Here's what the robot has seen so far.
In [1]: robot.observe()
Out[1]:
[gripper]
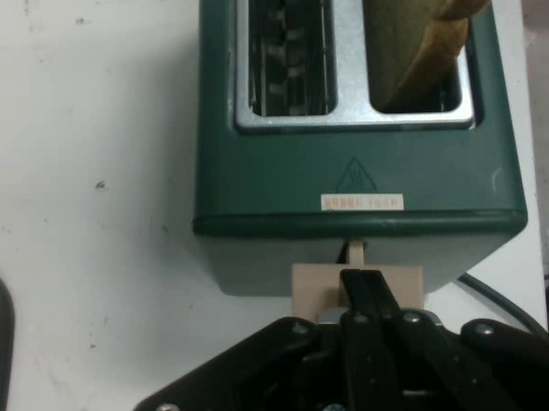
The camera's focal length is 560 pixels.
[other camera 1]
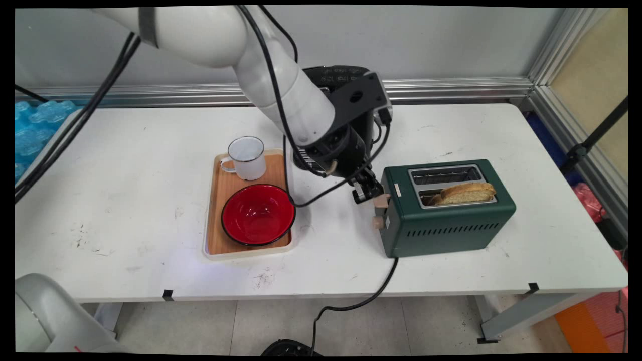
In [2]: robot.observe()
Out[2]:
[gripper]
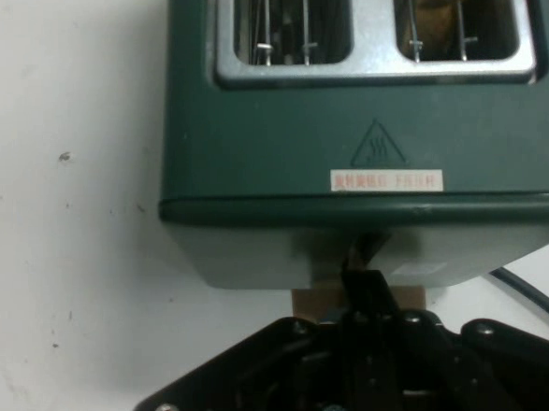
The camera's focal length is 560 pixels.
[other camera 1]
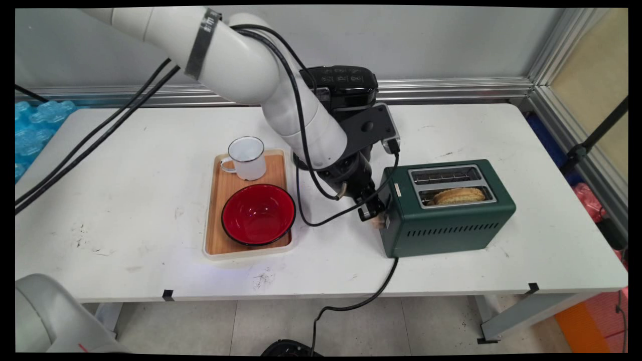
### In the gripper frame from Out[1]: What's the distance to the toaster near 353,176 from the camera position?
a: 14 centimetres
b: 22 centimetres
b: 22 centimetres

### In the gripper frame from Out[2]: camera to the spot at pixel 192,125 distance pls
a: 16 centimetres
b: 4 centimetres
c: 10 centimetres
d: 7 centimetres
a: 16 centimetres

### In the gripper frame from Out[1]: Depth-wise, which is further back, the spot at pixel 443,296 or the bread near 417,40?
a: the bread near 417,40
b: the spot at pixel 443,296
b: the spot at pixel 443,296

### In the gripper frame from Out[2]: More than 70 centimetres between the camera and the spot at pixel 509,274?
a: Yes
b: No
b: No

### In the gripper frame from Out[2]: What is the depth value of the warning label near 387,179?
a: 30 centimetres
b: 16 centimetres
b: 16 centimetres

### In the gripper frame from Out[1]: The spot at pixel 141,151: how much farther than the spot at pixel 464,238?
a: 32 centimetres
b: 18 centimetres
b: 18 centimetres

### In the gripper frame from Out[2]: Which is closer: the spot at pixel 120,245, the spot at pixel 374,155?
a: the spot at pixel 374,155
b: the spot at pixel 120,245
a: the spot at pixel 374,155

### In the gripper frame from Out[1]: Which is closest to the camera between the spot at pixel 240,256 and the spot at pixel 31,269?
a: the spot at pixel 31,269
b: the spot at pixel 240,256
b: the spot at pixel 240,256

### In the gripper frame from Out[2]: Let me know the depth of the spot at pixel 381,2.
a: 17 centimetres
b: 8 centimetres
a: 17 centimetres

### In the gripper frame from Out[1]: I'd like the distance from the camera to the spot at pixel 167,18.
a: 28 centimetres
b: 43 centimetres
b: 43 centimetres

